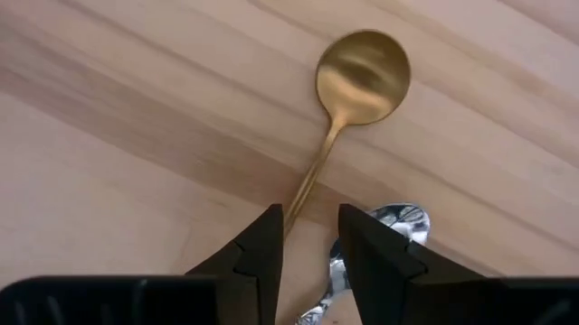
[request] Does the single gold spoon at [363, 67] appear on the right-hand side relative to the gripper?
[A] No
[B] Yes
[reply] [B] Yes
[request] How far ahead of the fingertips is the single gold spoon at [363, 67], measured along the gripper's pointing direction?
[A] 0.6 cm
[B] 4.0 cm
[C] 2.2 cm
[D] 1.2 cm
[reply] [B] 4.0 cm
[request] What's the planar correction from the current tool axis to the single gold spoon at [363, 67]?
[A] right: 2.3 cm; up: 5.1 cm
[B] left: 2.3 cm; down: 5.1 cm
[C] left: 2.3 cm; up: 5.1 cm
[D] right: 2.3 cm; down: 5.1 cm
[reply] [A] right: 2.3 cm; up: 5.1 cm
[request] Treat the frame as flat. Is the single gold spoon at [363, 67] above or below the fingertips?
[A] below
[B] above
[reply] [B] above
